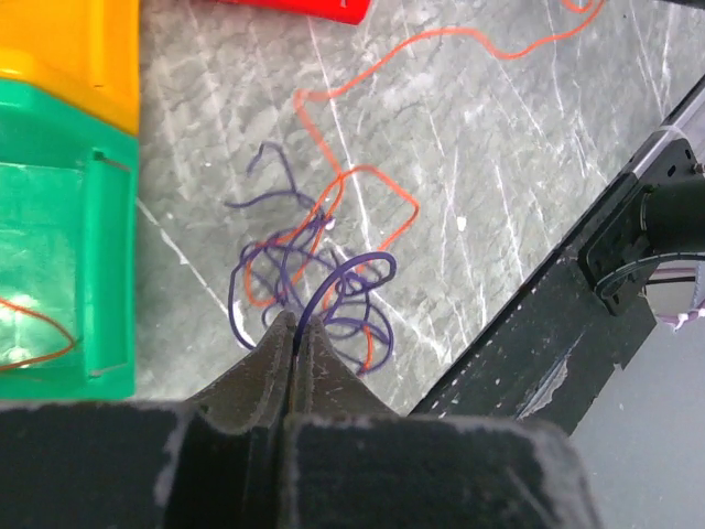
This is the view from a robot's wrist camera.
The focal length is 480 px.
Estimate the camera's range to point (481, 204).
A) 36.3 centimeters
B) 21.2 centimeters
A) 36.3 centimeters
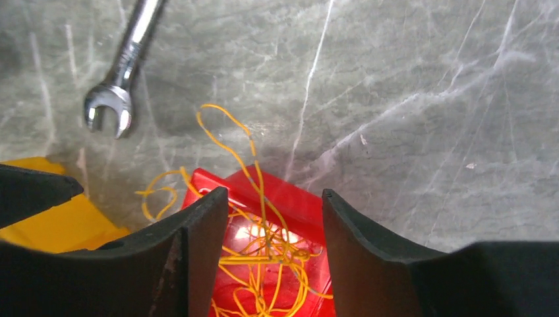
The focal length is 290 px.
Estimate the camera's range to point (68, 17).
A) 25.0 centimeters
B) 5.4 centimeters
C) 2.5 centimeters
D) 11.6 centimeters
A) 25.0 centimeters
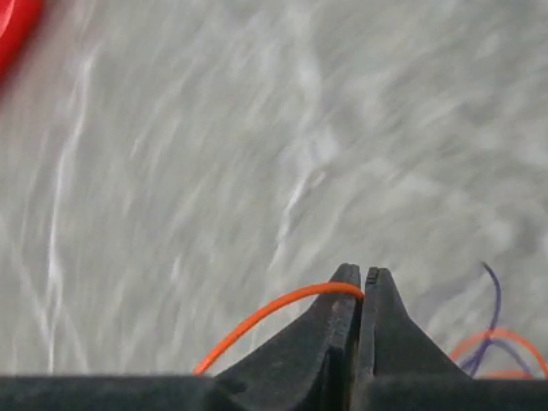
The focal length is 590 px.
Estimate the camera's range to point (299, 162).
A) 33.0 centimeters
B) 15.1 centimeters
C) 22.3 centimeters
A) 33.0 centimeters
